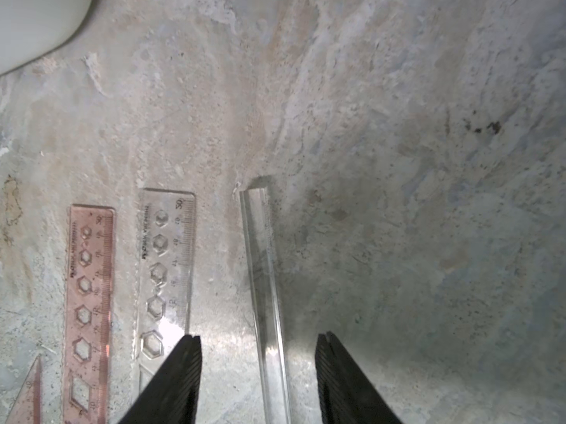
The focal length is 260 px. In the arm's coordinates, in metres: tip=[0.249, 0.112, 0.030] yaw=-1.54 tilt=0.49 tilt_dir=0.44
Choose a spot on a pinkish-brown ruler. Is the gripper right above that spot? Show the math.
Pinkish-brown ruler: pixel (25, 414)
Spot straight below the gripper: (270, 305)
Offset right in the picture ≈ -0.153 m
Offset up in the picture ≈ -0.076 m
Picture right, in the arm's axes = (cos(yaw), sin(yaw)) = (cos(-1.54), sin(-1.54)) = (0.031, -1.000)
Picture up, in the arm's axes = (-sin(yaw), cos(yaw)) = (1.000, 0.031)
Move = offset right × picture right + offset up × picture up = -0.153 × (0.031, -1.000) + (-0.076) × (1.000, 0.031) = (-0.081, 0.151) m
Target = tip + move = (0.249, 0.112) + (-0.081, 0.151) = (0.168, 0.263) m
Length of the move = √((-0.081)² + 0.151²) = 0.171 m
Lined up (within 0.02 m)? 0.171 ≥ 0.02, so no
